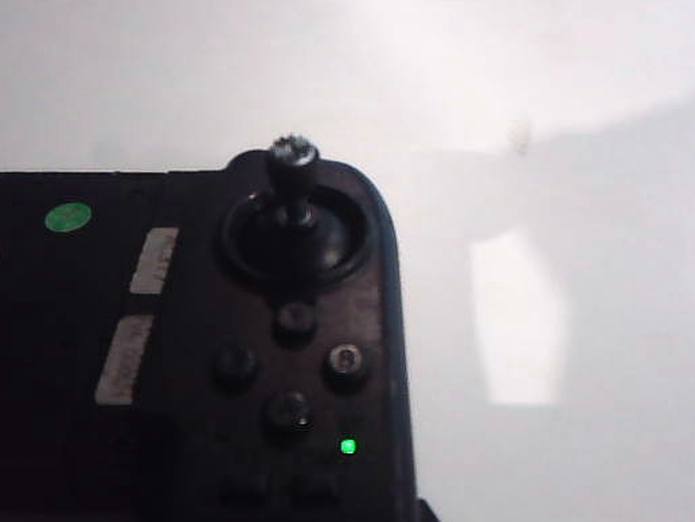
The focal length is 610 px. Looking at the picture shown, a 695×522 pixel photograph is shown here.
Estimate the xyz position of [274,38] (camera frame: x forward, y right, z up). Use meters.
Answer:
(0.218, -0.026, 0.079)

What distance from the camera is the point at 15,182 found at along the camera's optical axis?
0.141 meters

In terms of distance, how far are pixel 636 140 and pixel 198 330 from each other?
5.98 inches

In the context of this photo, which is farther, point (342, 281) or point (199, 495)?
point (342, 281)

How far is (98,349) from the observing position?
110mm

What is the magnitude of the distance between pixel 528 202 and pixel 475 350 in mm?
51

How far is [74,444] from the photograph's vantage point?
0.099 m

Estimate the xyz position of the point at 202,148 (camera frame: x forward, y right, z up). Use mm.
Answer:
(184, -44, 34)

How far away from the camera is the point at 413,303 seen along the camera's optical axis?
153mm

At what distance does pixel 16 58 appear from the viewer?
20.9 cm

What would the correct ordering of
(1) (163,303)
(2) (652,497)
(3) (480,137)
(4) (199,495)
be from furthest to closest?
(3) (480,137), (2) (652,497), (1) (163,303), (4) (199,495)

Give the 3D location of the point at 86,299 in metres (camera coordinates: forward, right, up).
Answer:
(0.117, -0.050, -0.007)

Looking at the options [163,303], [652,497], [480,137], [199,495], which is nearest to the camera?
[199,495]

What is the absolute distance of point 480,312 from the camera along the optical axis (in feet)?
0.497

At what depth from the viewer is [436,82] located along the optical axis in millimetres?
204

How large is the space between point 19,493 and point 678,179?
0.589 ft

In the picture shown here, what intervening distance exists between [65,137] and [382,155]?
0.097 meters

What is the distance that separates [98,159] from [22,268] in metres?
0.067

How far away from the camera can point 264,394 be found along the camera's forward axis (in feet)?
0.291

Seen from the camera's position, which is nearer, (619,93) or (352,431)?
(352,431)

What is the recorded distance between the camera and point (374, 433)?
84mm

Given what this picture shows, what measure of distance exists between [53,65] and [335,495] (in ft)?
0.617

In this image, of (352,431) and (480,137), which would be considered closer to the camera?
(352,431)
